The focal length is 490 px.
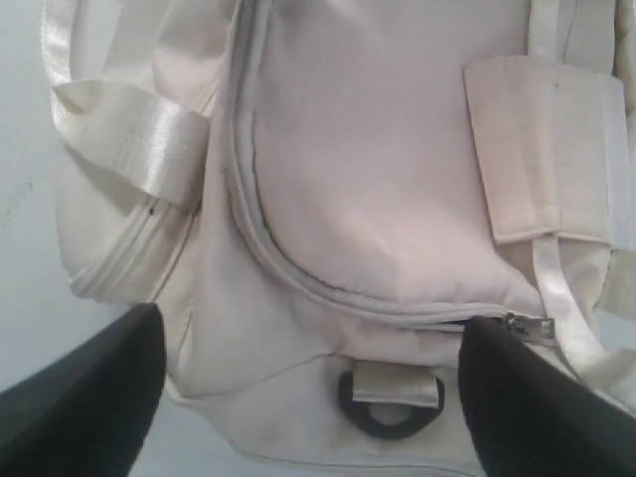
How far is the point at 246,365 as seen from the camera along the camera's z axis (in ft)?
0.627

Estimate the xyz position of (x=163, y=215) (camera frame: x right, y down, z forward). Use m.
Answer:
(-0.061, -0.001, 0.196)

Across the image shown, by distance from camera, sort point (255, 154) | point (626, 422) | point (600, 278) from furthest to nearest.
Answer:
1. point (600, 278)
2. point (255, 154)
3. point (626, 422)

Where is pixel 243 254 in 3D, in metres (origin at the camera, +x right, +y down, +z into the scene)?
(-0.029, 0.015, 0.191)

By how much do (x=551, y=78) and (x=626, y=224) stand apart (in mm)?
95

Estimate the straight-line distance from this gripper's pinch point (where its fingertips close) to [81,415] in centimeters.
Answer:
5.8

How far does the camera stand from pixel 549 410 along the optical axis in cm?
7.9

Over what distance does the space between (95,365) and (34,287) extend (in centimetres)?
23.8

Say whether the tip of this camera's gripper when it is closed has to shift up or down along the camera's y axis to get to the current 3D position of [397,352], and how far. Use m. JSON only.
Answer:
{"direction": "down", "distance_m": 0.030}

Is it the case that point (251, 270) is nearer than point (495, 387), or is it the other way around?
point (495, 387)

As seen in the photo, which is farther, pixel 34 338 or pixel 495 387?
pixel 34 338

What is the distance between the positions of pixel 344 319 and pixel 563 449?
145 millimetres

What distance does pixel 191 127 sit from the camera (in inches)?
7.75

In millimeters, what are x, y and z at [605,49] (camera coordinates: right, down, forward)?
(201, -117, 345)

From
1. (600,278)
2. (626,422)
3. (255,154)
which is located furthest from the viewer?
(600,278)

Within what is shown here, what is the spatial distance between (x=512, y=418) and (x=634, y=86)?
0.380m

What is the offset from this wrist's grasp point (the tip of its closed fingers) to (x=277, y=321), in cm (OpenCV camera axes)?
(-1.5, 1.1, 7.9)

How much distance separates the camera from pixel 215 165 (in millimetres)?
183

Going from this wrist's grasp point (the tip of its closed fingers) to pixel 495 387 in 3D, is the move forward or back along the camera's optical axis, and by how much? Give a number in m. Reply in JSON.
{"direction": "back", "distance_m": 0.028}

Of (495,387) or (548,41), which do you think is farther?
(548,41)

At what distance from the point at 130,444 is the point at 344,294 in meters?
0.125

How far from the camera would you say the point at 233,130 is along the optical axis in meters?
0.180

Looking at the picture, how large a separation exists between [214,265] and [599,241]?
222mm

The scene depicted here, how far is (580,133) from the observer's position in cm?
28.7

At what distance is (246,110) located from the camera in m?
0.182

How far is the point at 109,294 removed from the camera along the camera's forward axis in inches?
7.81

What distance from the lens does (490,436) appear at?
0.093m
